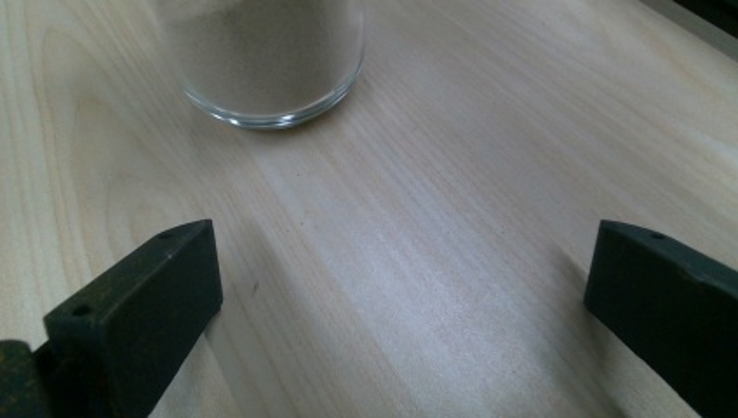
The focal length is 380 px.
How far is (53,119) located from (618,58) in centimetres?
12.1

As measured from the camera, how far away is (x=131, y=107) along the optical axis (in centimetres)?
7.7

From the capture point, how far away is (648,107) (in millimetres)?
77

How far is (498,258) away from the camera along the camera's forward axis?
62mm

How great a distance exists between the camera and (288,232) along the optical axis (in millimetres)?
64

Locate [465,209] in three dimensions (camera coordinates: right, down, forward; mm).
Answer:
(17, 0, 66)

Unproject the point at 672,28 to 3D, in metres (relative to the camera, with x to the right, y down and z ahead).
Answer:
(0.072, -0.042, 0.089)

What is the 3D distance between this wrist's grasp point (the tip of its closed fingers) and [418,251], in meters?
0.050

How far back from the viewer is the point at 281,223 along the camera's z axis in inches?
2.55

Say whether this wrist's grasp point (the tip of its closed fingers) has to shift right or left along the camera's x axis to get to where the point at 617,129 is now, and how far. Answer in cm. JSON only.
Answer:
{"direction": "right", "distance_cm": 4.0}

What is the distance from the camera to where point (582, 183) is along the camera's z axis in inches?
2.70

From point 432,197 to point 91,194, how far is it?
0.061 meters

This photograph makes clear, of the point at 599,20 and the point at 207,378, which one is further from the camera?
the point at 599,20

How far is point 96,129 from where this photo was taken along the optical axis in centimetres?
7.4

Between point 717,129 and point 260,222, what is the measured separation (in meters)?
0.090

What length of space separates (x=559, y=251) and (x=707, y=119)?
46mm

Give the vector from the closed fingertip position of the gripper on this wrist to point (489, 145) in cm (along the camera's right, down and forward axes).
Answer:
(1.4, -1.9, -4.0)

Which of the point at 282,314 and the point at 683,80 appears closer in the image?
the point at 282,314

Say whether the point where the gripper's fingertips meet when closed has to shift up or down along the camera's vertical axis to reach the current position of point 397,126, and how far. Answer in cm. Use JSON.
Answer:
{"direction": "up", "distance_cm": 2.3}

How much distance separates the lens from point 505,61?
0.083m

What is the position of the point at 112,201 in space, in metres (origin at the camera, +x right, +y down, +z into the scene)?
(-0.045, -0.001, 0.067)

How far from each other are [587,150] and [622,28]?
4.0 centimetres

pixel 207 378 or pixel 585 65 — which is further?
pixel 585 65

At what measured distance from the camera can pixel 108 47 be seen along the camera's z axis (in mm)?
85
